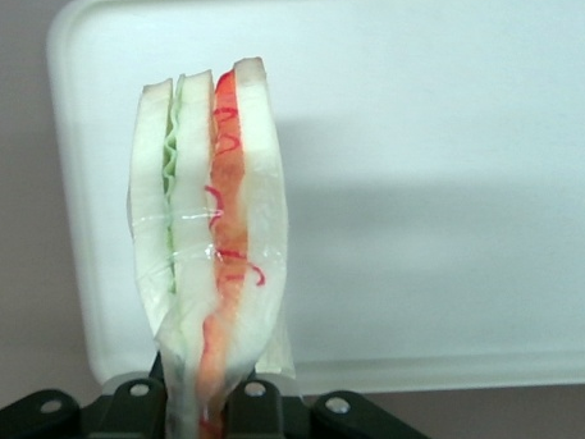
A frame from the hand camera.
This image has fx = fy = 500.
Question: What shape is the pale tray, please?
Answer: It looks rectangular with rounded corners.

Question: Find the difference in distance from the camera, the spot at pixel <417, 374> versus the spot at pixel <58, 397>. Reply in plain English.
Answer: Subtracting the depth of the spot at pixel <58, 397> from that of the spot at pixel <417, 374> gives 245 mm.

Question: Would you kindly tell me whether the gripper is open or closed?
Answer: Closed around the wrapped food

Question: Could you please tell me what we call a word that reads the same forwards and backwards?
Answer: A palindrome

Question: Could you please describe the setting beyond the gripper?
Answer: There is a pale, shallow tray with raised edges on a plain greyish surface.

